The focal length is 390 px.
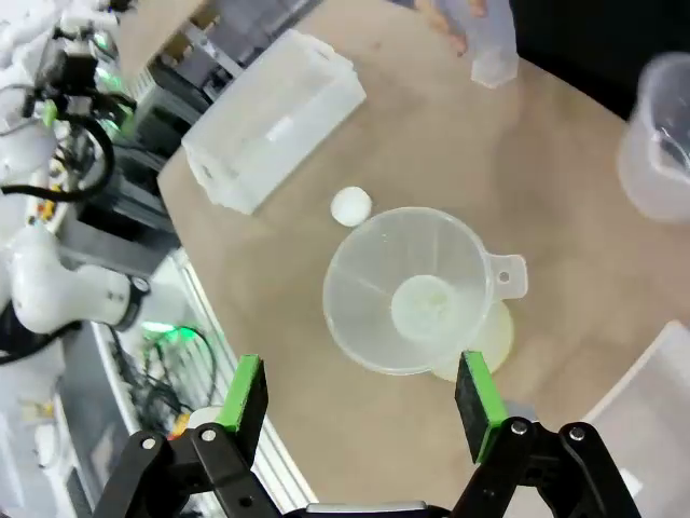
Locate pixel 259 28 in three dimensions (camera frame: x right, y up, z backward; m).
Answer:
(-0.646, 1.735, -2.473)

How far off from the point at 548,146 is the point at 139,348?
837 millimetres

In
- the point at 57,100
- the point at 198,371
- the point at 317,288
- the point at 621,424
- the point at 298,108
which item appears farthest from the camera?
the point at 198,371

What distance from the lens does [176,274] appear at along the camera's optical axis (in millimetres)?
868

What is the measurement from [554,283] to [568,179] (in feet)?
0.408

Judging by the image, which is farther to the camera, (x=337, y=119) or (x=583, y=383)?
(x=337, y=119)

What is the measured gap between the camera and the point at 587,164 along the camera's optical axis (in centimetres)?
38.7

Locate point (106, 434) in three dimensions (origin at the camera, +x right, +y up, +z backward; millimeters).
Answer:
(-595, -420, -772)

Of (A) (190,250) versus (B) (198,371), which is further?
(B) (198,371)

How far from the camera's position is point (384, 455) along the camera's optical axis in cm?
40.5

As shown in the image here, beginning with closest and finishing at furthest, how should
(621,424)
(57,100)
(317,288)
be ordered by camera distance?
(621,424)
(57,100)
(317,288)

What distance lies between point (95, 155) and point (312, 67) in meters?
1.341

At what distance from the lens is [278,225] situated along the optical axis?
0.576 meters

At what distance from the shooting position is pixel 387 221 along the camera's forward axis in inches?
9.44

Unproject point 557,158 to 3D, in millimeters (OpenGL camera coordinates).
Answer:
(251, 126, -406)

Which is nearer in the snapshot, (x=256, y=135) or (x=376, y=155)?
(x=376, y=155)

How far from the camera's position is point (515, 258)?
0.201 m

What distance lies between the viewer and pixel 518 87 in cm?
45.4

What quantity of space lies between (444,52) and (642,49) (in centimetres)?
31.2

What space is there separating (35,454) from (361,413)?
3.476 ft

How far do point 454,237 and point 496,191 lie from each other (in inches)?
9.53

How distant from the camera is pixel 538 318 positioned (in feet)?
1.224

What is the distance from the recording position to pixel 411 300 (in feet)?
0.888
